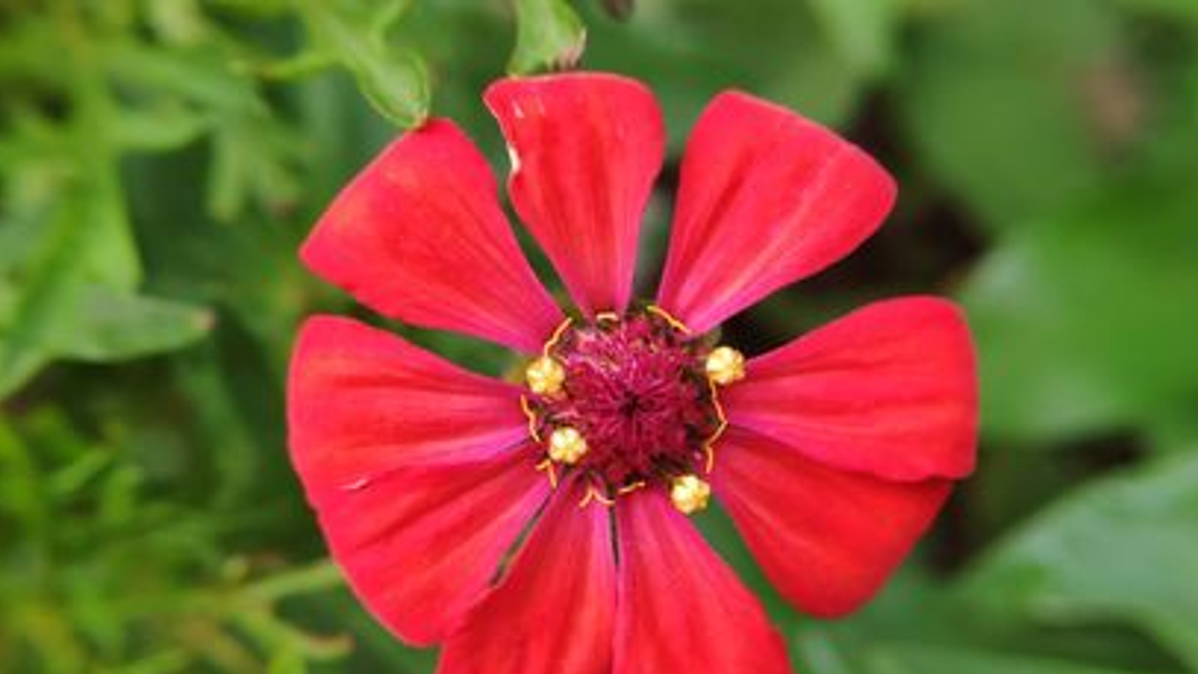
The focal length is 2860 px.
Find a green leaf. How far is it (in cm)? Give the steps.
Pixel: (125, 325)
Edges: (54, 331), (210, 319)
Apparent span = √((210 - 54)² + (331 - 319)²) = 156 px
Actual span ≈ 1.3 cm
Depth = focal length · actual span / apparent span = 2860 · 1.3 / 156 = 23.8 cm
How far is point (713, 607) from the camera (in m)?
0.216
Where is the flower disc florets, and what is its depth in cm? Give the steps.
Pixel: (628, 398)
Edges: (548, 342), (704, 454)
Apparent span = √((704 - 548)² + (454 - 342)²) = 192 px
Actual span ≈ 1.5 cm
Depth = focal length · actual span / apparent span = 2860 · 1.5 / 192 = 22.3 cm
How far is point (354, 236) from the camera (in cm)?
20.7
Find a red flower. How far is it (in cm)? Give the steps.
Pixel: (619, 410)
Edges: (301, 251), (925, 522)
Apparent span = √((925 - 301)² + (522 - 251)²) = 680 px
Actual span ≈ 5.1 cm
Depth = focal length · actual span / apparent span = 2860 · 5.1 / 680 = 21.4 cm
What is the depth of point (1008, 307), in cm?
31.9
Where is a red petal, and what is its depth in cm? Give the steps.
Pixel: (434, 242)
Edges: (351, 183), (548, 334)
Apparent span = √((548 - 351)² + (334 - 183)²) = 248 px
Actual span ≈ 1.8 cm
Depth = focal length · actual span / apparent span = 2860 · 1.8 / 248 = 20.8 cm
